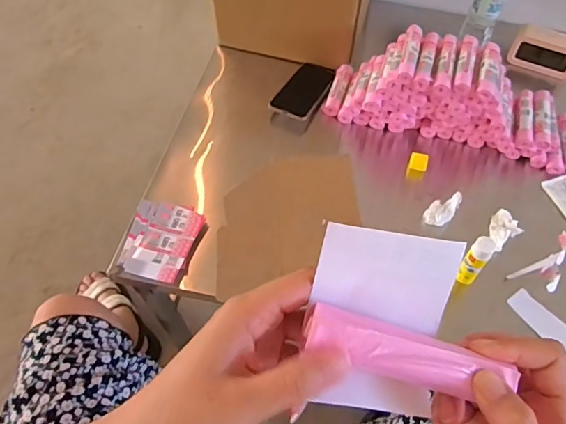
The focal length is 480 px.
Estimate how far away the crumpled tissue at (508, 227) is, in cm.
80.3
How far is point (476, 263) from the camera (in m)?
0.702
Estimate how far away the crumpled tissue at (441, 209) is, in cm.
82.1
